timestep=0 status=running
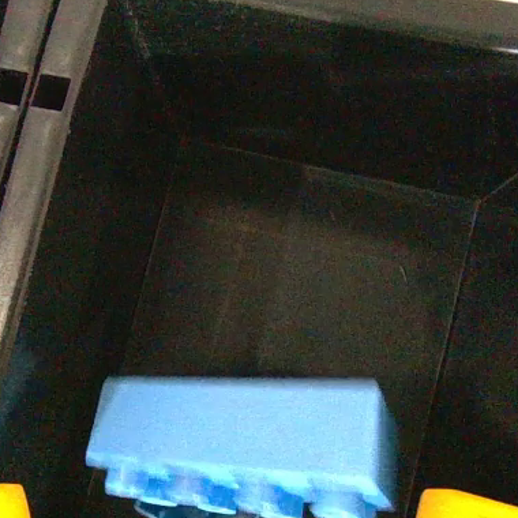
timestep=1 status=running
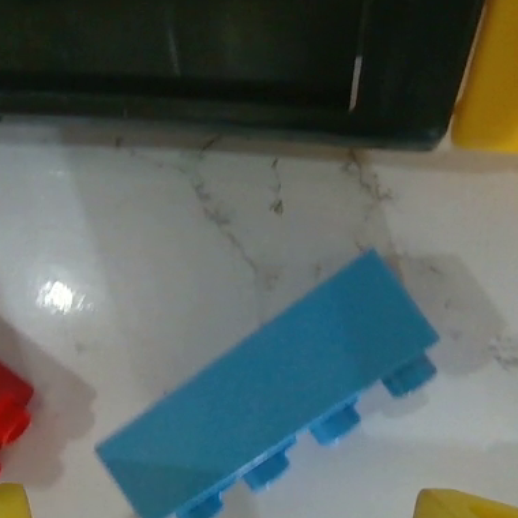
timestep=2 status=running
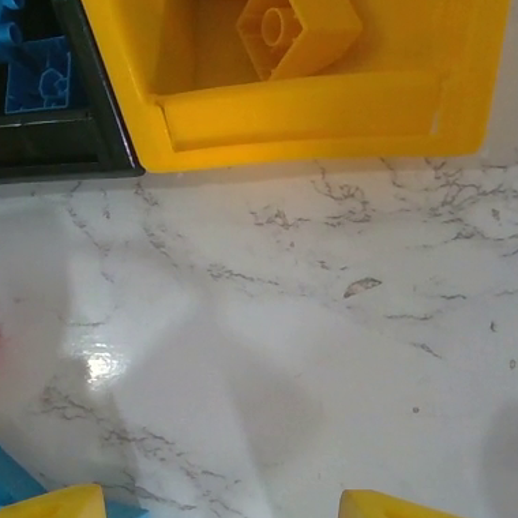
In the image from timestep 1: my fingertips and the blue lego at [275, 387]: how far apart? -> Approximately 0.024 meters
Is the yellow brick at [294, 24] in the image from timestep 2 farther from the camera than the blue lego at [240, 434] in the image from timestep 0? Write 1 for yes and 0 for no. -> 1
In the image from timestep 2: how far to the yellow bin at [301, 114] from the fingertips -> Approximately 0.136 meters
